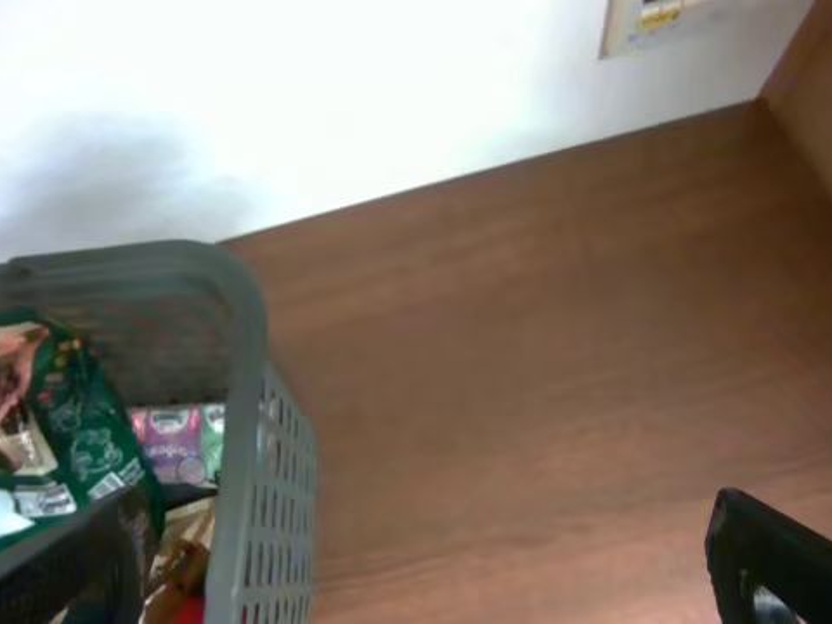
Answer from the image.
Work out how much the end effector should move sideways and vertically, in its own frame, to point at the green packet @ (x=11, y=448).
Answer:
left 30.0 centimetres / down 18.2 centimetres
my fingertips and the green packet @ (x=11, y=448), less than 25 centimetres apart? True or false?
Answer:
false
